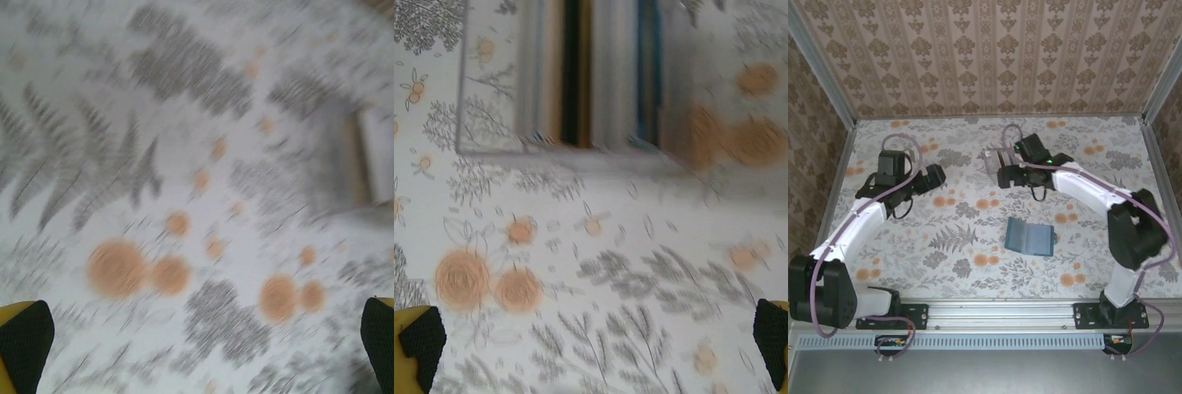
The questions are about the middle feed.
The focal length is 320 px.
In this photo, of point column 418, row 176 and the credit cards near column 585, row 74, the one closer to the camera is the credit cards near column 585, row 74.
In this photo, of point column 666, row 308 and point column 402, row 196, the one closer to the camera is point column 666, row 308.
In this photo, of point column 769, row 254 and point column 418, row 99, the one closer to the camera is point column 769, row 254.
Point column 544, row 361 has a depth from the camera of 200 millimeters.
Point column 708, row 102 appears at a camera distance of 195 millimeters.
